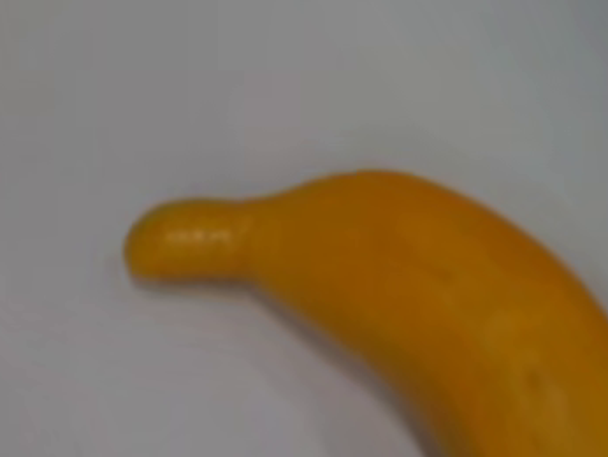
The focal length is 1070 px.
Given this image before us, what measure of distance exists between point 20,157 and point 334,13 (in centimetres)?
7.5

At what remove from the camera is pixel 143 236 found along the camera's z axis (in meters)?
0.206

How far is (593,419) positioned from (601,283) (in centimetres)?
4.8

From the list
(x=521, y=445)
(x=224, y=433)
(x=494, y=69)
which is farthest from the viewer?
(x=494, y=69)

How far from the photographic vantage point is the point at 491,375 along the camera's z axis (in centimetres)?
17.5

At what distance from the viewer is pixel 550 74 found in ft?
0.757

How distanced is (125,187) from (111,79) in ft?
0.088

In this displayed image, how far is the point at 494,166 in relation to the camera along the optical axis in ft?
0.729

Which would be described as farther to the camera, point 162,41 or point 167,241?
point 162,41

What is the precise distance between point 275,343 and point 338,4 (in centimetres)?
8.1

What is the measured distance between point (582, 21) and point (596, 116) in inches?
0.97

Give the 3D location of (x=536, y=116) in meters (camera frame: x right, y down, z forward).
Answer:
(0.050, -0.024, 0.227)

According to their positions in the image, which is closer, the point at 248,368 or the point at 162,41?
the point at 248,368

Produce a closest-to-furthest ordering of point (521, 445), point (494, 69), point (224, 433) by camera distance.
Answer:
point (521, 445), point (224, 433), point (494, 69)

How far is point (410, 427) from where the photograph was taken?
202mm

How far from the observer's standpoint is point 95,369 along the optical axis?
209 mm

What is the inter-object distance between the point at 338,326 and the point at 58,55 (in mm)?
93

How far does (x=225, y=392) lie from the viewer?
0.206 metres

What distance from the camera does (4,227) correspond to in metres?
0.221

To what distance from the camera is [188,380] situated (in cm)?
20.7

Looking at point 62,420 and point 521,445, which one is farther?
point 62,420

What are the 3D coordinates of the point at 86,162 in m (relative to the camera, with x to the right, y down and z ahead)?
(-0.046, -0.014, 0.227)

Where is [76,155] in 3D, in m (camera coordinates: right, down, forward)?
(-0.048, -0.015, 0.227)
